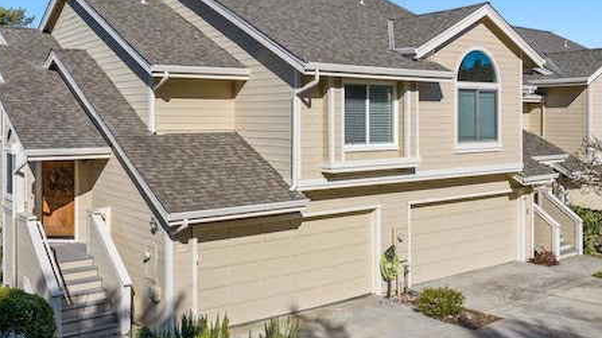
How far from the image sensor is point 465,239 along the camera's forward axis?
17.7 m

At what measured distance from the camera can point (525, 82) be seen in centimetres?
2308

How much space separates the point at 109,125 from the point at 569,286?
11.7m

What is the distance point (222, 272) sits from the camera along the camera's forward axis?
12.9m

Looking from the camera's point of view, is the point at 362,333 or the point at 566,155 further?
the point at 566,155

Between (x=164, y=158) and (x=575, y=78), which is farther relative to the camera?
(x=575, y=78)

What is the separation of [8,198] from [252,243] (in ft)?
22.9

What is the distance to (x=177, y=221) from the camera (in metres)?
11.5

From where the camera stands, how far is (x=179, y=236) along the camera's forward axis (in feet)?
39.7

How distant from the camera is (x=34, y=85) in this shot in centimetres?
1559

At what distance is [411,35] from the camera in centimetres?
1577

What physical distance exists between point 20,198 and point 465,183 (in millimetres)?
10958

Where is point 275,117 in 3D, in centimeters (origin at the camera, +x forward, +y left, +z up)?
(1374, 54, 108)

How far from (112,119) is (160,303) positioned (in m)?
4.21

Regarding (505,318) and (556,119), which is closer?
(505,318)

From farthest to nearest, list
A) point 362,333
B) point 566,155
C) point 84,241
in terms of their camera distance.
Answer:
1. point 566,155
2. point 84,241
3. point 362,333

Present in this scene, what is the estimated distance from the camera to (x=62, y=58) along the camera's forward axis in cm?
1589

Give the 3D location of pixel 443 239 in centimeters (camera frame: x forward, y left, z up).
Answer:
(1709, -377, -185)

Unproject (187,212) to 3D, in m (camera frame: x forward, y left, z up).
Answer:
(11.63, 2.02, -0.77)

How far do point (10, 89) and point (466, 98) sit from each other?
11.1m

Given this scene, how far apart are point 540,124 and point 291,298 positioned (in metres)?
14.0

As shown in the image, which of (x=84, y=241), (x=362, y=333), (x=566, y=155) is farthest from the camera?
(x=566, y=155)

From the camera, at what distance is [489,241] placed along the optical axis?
60.1 feet
